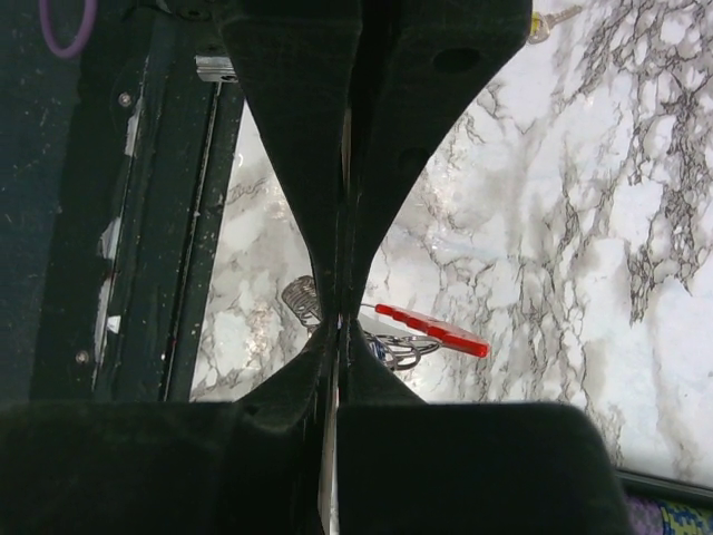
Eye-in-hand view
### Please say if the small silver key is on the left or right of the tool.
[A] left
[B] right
B

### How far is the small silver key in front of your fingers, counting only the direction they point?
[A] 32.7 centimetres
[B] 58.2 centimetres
A

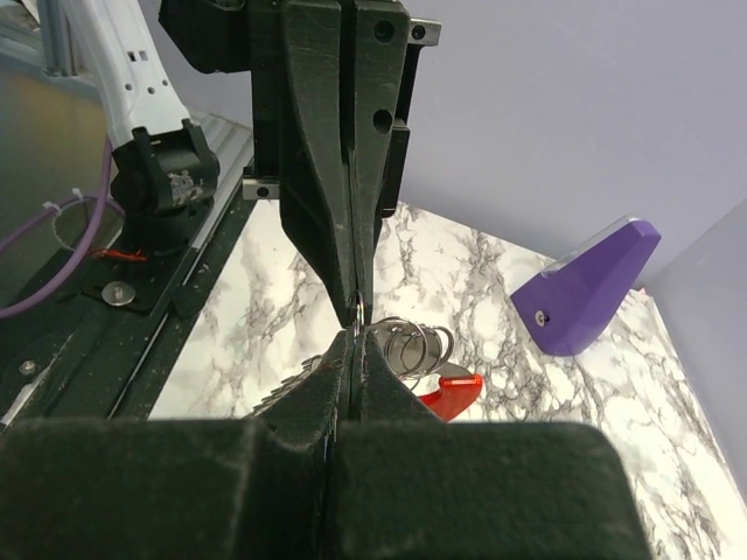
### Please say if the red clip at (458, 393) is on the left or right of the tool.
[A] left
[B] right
B

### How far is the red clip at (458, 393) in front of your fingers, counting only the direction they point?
1.4 centimetres

